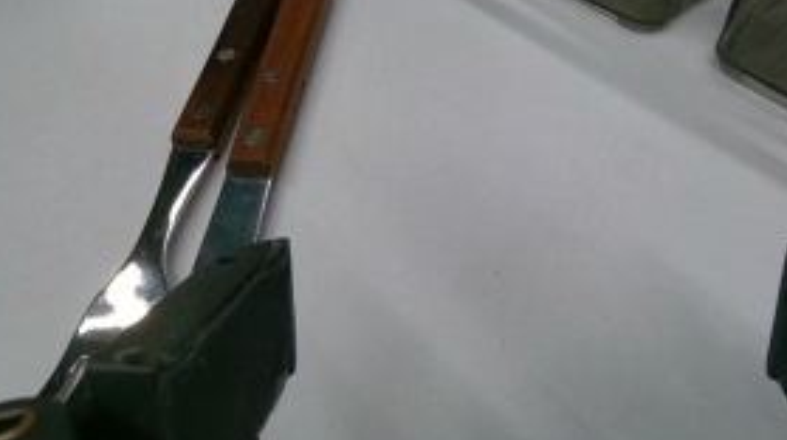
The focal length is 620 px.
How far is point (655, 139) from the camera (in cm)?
18.5
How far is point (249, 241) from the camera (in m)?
0.157
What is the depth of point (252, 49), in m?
0.200
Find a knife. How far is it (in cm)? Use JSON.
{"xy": [283, 74], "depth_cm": 19.0}
